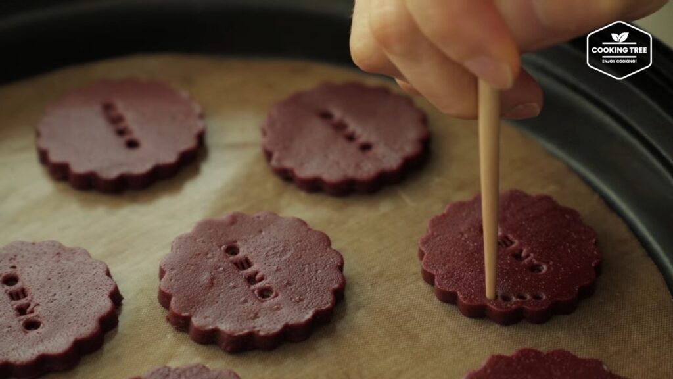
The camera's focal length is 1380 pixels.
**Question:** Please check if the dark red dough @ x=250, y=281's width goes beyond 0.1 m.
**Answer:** no

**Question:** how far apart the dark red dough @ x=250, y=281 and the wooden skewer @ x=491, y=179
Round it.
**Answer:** 0.07 m

